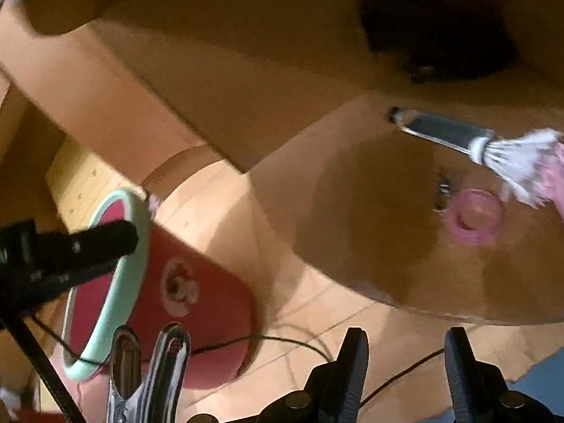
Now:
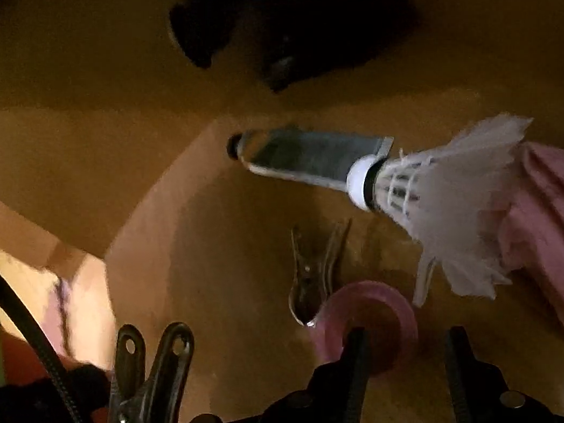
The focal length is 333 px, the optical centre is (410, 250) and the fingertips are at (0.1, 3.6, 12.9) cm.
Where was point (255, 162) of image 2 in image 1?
[408, 127]
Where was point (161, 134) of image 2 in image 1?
[327, 92]
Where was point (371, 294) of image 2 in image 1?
[479, 196]
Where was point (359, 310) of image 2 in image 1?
[471, 204]
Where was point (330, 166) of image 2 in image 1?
[458, 138]
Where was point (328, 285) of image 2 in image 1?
[454, 193]
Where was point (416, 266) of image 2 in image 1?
[503, 189]
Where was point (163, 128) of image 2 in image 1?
[329, 89]
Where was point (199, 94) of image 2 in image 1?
[358, 72]
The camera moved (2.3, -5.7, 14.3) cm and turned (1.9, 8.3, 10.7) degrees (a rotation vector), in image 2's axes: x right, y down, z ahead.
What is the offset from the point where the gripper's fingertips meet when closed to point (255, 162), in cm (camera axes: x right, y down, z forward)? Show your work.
In image 1: (408, 127)
Lens distortion: too large to triangulate
Estimated depth ≈ 19.1 cm
Right of the camera ≈ -9.9 cm
Down from the camera ≈ -5.7 cm
From the fingertips = (right, down, depth) - fingertips = (-9.9, -5.7, 19.1) - (0.1, 3.6, 12.9) = (-10.0, -9.3, 6.2) cm
Would the fingertips close on that exact spot? no
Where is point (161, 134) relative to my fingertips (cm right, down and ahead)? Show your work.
In image 1: (327, 92)
Lens distortion: too large to triangulate
Estimated depth ≈ 21.2 cm
Right of the camera ≈ -21.3 cm
Down from the camera ≈ -10.0 cm
From the fingertips = (right, down, depth) - fingertips = (-21.3, -10.0, 21.2) - (0.1, 3.6, 12.9) = (-21.4, -13.6, 8.3) cm
Would the fingertips close on that exact spot? no
